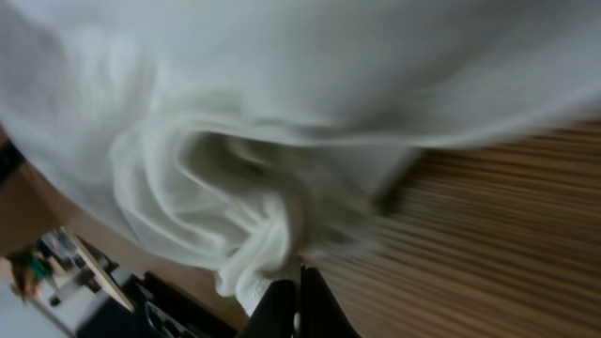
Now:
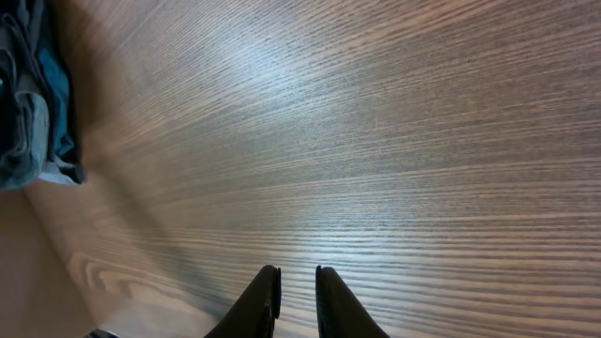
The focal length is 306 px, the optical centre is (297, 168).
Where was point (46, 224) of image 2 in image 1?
out of view
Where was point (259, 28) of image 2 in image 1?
out of view
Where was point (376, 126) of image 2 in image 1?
out of view
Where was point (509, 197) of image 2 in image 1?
out of view
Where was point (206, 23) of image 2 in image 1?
out of view
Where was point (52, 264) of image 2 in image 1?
out of view
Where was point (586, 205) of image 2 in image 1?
out of view
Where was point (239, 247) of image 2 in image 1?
hidden
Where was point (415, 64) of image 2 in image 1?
out of view
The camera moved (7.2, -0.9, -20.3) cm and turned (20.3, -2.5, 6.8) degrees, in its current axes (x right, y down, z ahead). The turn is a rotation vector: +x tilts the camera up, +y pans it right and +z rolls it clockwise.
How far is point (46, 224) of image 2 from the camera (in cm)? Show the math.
In image 1: out of view, so can't triangulate
Depth ≈ 71.0 cm
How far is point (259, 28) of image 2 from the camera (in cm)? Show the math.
In image 1: out of view, so can't triangulate
Depth ≈ 23.1 cm
